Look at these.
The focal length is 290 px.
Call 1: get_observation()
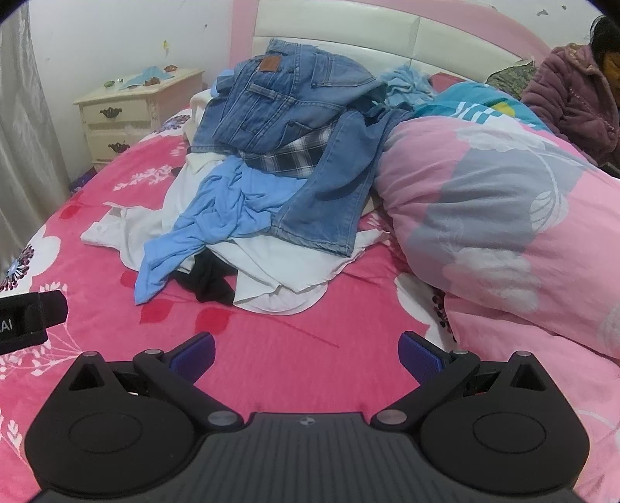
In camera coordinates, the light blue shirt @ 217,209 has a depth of 416 millimeters.
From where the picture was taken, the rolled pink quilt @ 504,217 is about 238 millimeters away.
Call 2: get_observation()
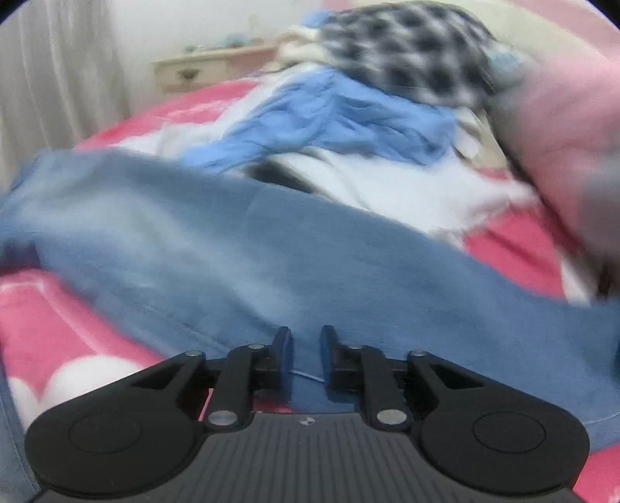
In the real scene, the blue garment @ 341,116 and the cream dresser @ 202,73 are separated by 1024 millimeters, point to point.
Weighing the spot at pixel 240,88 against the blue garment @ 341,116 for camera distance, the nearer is the blue garment @ 341,116.
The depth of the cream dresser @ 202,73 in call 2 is 947 millimeters.
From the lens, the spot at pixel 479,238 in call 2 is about 226 millimeters away.
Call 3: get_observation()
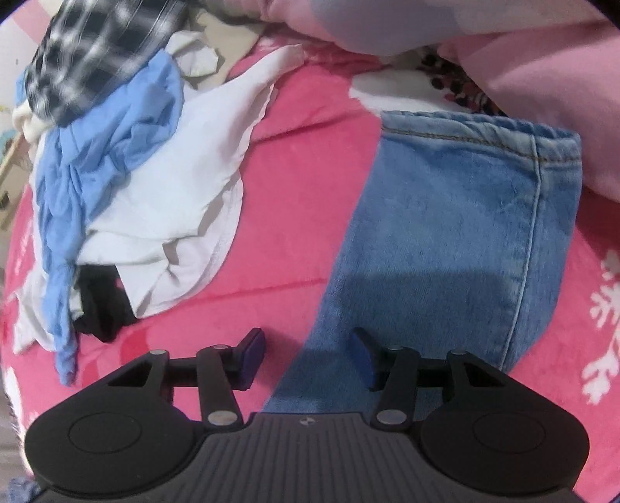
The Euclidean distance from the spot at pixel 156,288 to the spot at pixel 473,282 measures 196 millimeters.
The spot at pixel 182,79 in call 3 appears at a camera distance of 214 millimeters.
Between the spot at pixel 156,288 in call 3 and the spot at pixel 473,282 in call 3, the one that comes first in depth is the spot at pixel 473,282 in call 3.
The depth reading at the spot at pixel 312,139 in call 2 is 274 millimeters.
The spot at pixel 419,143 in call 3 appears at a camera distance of 151 millimeters.
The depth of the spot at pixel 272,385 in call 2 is 86 millimeters.
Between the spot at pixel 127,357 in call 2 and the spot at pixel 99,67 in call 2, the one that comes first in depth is the spot at pixel 127,357 in call 2.
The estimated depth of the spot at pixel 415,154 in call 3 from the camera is 153 millimeters.
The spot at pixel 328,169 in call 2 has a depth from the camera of 260 millimeters.
